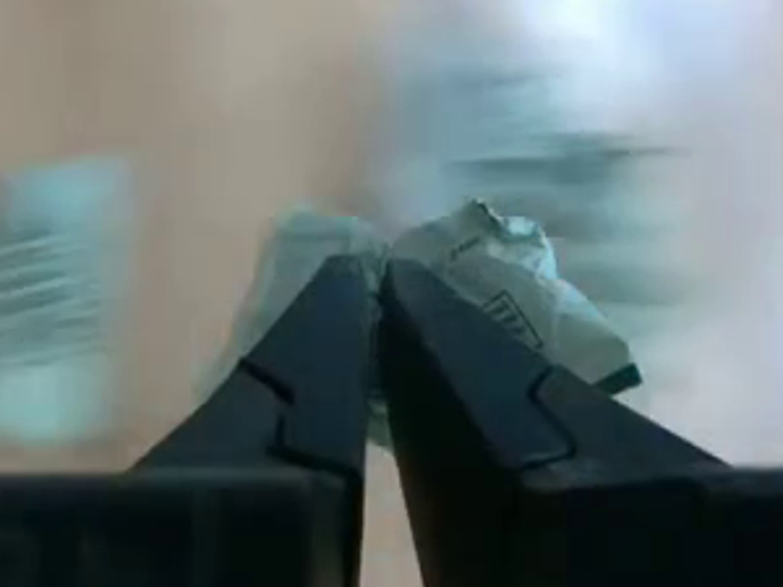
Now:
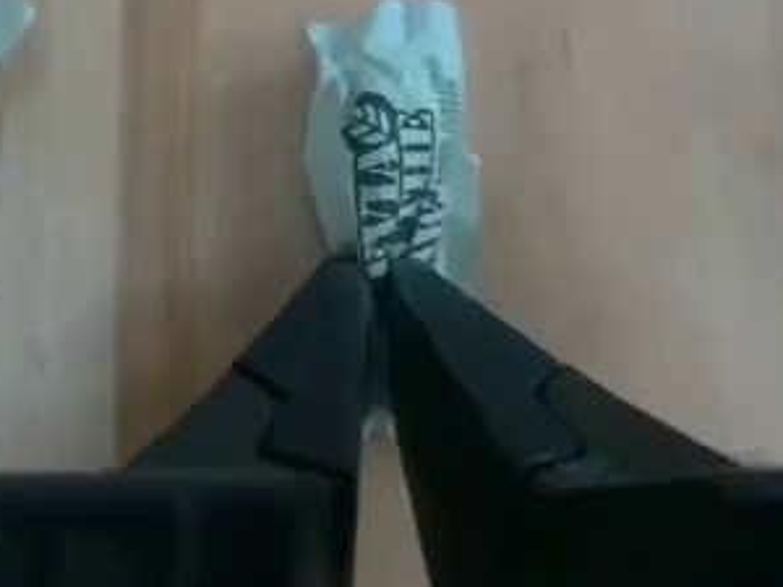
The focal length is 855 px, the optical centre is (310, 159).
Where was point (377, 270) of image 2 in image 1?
on the gripper
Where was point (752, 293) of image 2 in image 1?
hidden
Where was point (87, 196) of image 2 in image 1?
out of view
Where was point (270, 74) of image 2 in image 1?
out of view
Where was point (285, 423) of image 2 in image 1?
on the gripper
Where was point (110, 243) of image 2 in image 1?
out of view
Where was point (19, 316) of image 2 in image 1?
out of view
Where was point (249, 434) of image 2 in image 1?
on the gripper
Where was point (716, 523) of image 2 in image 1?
on the gripper
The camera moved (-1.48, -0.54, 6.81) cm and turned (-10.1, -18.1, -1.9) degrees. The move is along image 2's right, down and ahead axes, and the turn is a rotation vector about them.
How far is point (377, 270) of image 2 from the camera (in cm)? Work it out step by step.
In image 1: it moves with the camera, so can't triangulate
Depth ≈ 10.6 cm
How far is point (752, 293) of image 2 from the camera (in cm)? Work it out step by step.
In image 1: hidden, so can't triangulate
Depth ≈ 12.0 cm
